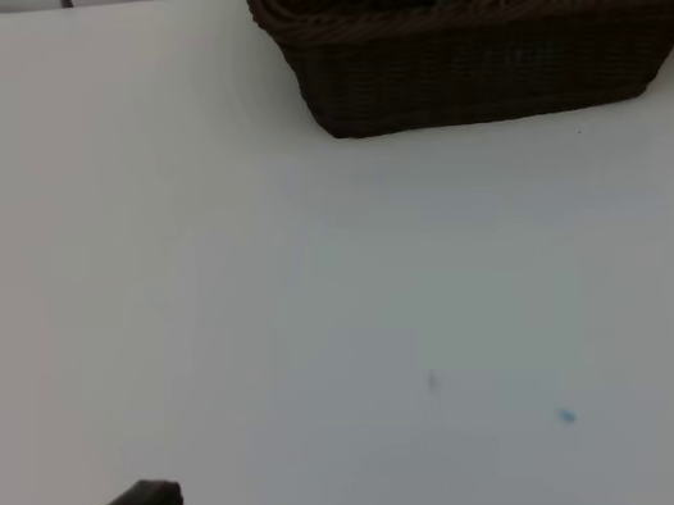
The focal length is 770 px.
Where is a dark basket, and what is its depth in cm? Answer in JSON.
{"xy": [474, 71], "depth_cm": 51.1}
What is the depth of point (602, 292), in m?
0.46
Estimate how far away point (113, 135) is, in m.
0.55
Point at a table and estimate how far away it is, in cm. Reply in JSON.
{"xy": [563, 417], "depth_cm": 40.8}
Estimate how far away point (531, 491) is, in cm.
38.1
